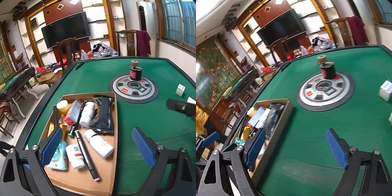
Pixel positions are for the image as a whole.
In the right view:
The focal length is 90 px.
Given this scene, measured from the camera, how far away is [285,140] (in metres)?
0.236

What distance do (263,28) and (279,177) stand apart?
2.756 metres

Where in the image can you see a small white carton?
(387, 90)

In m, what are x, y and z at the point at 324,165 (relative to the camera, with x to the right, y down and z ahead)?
(0.062, 0.137, 0.144)

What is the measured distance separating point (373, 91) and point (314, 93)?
0.201m

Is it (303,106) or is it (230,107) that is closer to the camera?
(303,106)

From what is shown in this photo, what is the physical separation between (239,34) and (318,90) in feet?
10.995

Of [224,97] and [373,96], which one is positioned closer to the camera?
[373,96]

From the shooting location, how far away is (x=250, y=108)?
1.608ft

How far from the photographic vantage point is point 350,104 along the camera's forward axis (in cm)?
21.9

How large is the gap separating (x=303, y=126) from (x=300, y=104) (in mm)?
90

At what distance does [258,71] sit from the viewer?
3.059 metres

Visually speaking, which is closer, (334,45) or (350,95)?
(350,95)

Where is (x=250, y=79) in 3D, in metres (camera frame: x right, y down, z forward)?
(-0.908, -0.404, 1.771)

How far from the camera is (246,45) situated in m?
2.424

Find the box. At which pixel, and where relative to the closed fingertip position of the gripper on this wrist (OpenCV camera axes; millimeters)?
[282,119], offset (-38, 16, 136)

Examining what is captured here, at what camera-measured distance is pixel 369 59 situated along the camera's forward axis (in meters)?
0.308

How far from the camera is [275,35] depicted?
195.5 cm

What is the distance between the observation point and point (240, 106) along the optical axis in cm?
219.8
